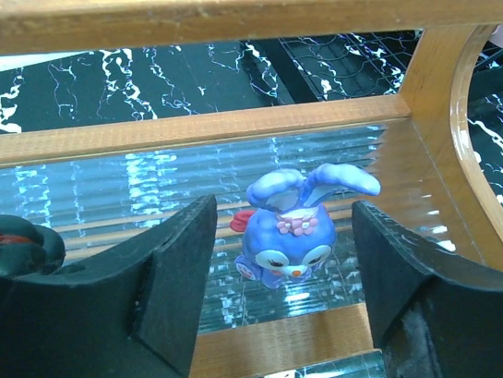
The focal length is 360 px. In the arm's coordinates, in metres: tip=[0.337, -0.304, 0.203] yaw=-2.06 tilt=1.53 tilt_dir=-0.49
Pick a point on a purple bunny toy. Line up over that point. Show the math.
Purple bunny toy: at (289, 239)
Going straight down, the gripper lands at: (270, 325)
Error right in the image ≈ 0.001 m
Error up in the image ≈ -0.021 m (measured parallel to the ground, though from here the point appears above the landing spot)
Image right, in the arm's axes = (cos(yaw), sin(yaw)) = (cos(-2.06), sin(-2.06)) = (-0.470, -0.883)
Image up, in the arm's axes = (-sin(yaw), cos(yaw)) = (0.883, -0.470)
Move = error right × image right + error up × image up = 0.001 × (-0.470, -0.883) + (-0.021) × (0.883, -0.470) = (-0.019, 0.009) m
Goal = tip + move = (0.337, -0.304) + (-0.019, 0.009) = (0.318, -0.295) m
Length of the move = √((-0.019)² + 0.009²) = 0.021 m
Lined up before moving (within 0.02 m)? 0.021 ≥ 0.02, so no
